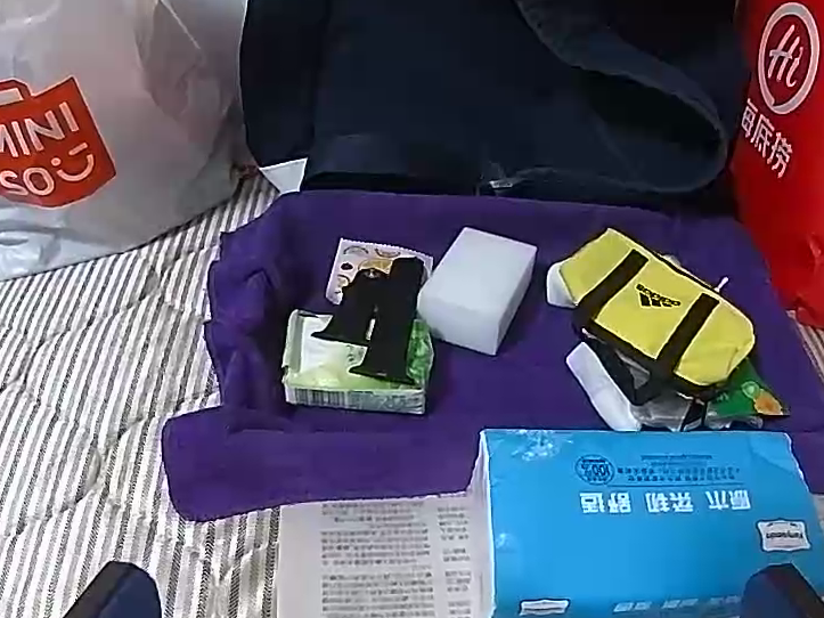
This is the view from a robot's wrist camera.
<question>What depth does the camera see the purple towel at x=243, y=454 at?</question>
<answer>31.8 centimetres</answer>
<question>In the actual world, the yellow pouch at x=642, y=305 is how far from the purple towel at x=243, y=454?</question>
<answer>21.7 centimetres</answer>
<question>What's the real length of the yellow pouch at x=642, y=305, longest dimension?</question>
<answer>10.8 centimetres</answer>
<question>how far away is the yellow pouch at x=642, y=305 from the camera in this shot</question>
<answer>36.2 centimetres</answer>
